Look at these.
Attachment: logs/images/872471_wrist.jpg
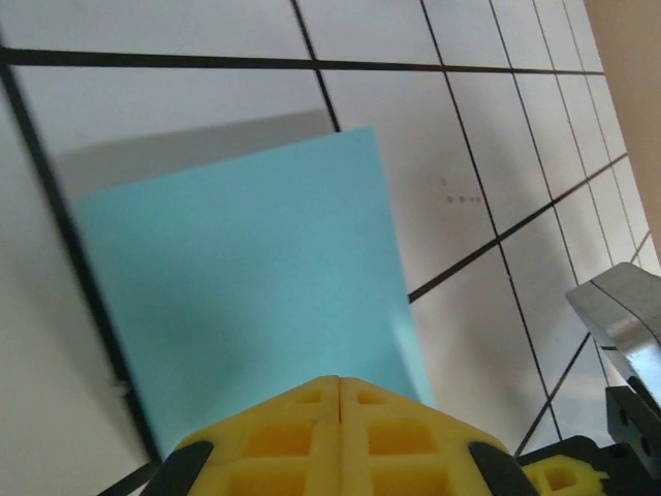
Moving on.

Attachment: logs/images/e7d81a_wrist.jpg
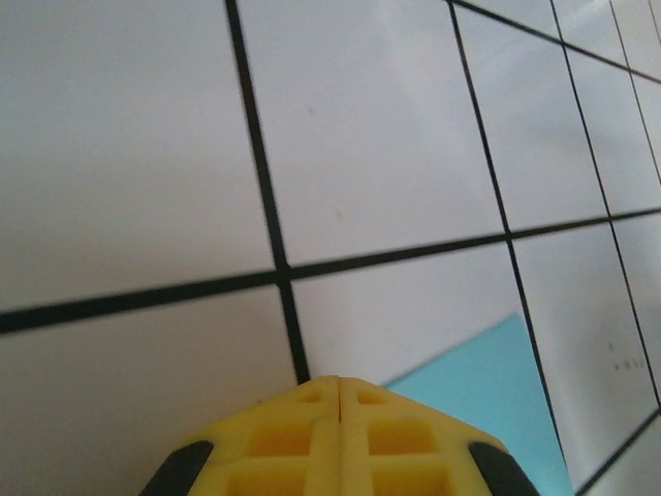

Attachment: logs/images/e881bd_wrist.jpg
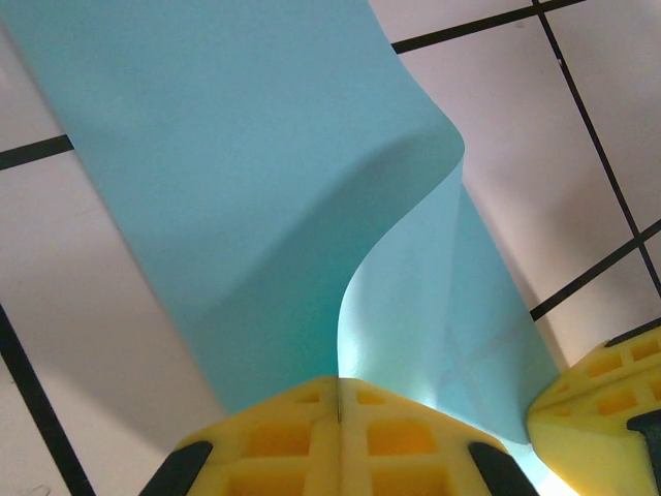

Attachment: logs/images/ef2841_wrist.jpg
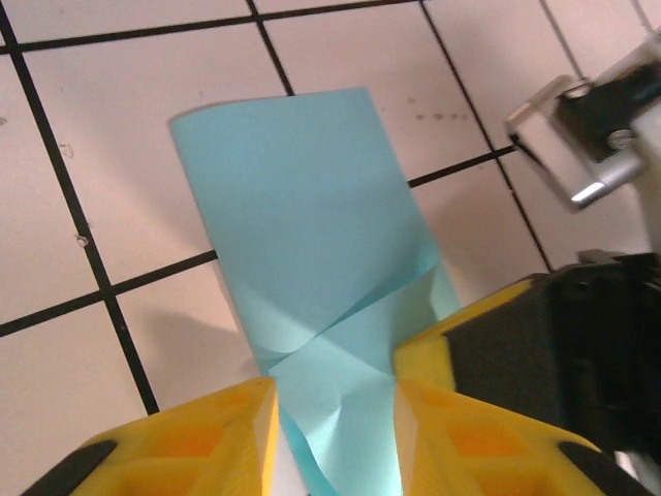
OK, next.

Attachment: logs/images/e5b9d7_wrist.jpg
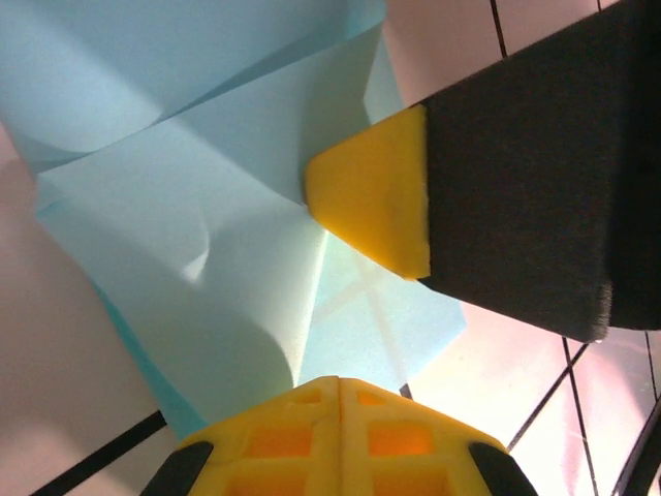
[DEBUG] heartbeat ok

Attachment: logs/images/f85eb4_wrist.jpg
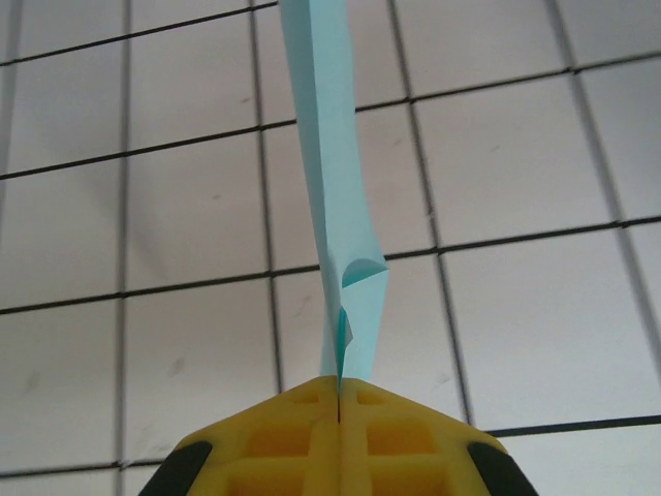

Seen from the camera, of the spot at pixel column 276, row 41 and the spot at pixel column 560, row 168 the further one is the spot at pixel column 276, row 41.
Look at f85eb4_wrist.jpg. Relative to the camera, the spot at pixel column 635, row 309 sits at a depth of 21 centimeters.
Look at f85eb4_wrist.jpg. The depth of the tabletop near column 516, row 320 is 22 centimeters.
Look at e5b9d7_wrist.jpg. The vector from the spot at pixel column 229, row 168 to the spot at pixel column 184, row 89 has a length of 2 centimeters.
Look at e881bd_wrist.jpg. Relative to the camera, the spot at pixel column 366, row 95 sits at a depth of 13 centimeters.
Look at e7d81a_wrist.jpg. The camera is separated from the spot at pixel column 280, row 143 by 11 centimeters.
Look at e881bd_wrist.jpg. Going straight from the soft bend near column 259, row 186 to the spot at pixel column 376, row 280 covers 4 centimeters.
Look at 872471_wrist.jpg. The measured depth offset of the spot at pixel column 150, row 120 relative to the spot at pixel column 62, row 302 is 2 centimeters.
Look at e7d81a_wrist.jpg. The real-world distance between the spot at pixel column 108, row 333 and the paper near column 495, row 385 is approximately 12 centimeters.
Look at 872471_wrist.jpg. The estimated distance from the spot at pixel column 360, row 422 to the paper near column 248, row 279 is 6 centimeters.
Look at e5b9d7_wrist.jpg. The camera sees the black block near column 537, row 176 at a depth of 7 centimeters.
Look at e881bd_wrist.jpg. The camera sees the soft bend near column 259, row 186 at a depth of 11 centimeters.
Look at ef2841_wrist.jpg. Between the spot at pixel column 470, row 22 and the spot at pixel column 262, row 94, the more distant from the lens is the spot at pixel column 470, row 22.
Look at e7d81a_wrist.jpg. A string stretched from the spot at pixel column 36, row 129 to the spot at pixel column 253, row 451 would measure 7 centimeters.
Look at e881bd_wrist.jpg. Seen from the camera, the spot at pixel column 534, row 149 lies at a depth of 15 centimeters.
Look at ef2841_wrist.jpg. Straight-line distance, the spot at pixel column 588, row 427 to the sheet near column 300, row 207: 13 centimeters.
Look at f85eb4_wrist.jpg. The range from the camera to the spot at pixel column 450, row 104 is 26 centimeters.
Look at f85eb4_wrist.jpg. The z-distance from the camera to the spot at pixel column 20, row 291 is 27 centimeters.
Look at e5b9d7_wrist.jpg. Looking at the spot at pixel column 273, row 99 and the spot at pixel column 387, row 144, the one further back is the spot at pixel column 273, row 99.
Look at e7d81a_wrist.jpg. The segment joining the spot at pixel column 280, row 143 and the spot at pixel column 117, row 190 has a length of 4 centimeters.
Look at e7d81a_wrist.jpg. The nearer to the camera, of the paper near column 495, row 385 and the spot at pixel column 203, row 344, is the spot at pixel column 203, row 344.
